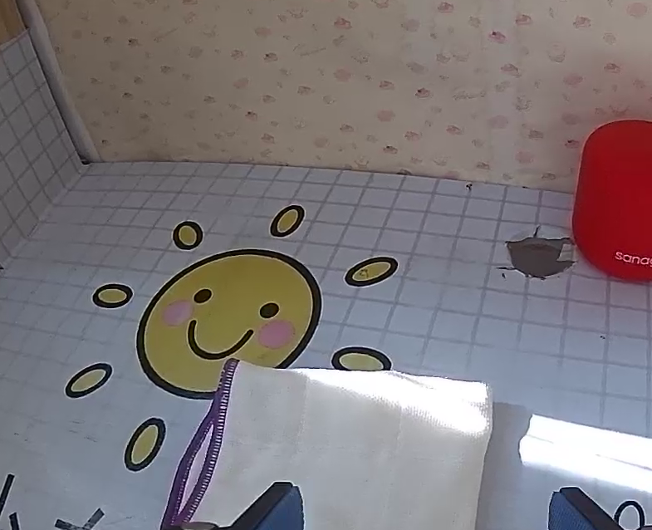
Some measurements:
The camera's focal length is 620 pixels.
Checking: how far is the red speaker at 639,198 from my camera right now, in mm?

Seen from the camera, the red speaker at 639,198 lies at a depth of 303 millimeters.

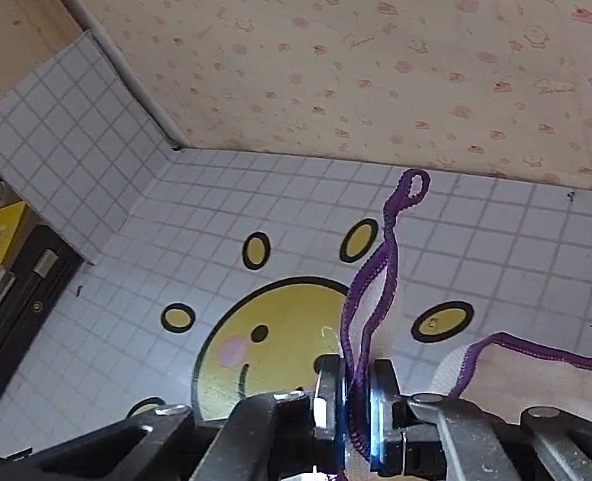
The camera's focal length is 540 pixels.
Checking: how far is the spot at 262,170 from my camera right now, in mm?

Seen from the camera, the spot at 262,170 lies at a depth of 417 millimeters.

